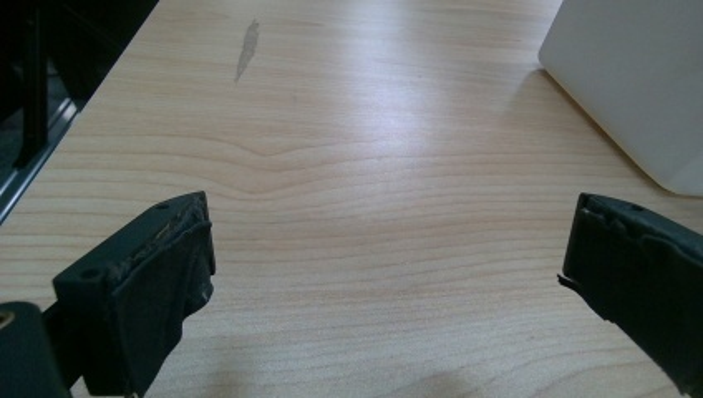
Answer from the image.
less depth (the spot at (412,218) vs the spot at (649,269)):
The spot at (649,269)
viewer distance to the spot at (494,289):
14 cm
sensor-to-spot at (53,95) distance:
101 cm
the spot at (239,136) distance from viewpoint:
18 cm
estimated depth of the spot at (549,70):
27 cm
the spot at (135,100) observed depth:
19 cm
